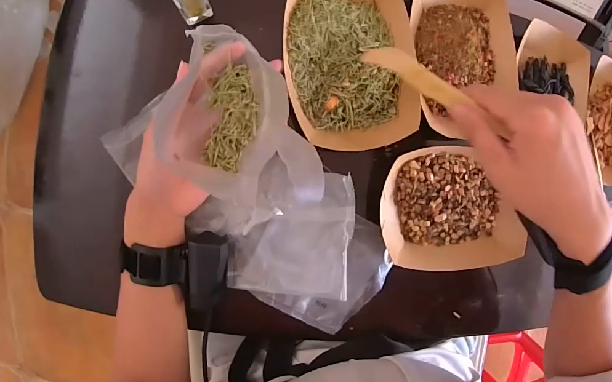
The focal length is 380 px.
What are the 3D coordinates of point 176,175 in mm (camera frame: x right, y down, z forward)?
(-99, -11, 278)

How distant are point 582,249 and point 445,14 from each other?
278 mm

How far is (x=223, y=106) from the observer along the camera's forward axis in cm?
28.7

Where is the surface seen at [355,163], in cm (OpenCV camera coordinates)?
(5.2, -2.9, 40.0)

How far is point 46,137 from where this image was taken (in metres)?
2.043

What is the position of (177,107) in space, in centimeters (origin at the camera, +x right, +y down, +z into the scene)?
(-9.3, -5.9, 25.7)

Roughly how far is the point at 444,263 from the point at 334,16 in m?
0.264

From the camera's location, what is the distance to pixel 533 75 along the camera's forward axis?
14.29 inches

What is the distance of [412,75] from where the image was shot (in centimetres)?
28.0

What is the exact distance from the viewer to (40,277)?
221.7 cm

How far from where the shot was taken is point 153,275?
31.1cm

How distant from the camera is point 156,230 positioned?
0.307m

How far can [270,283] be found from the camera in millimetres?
347

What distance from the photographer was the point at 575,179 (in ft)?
0.633
